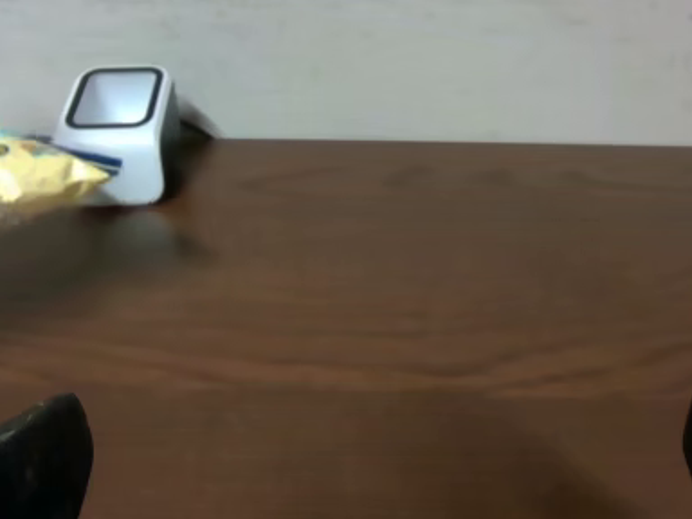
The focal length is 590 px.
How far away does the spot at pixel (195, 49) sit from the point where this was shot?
551 mm.

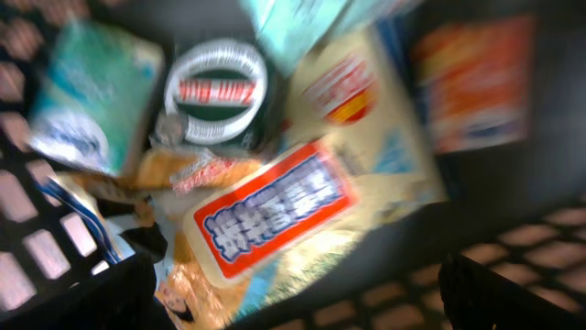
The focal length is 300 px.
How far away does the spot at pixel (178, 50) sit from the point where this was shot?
179 mm.

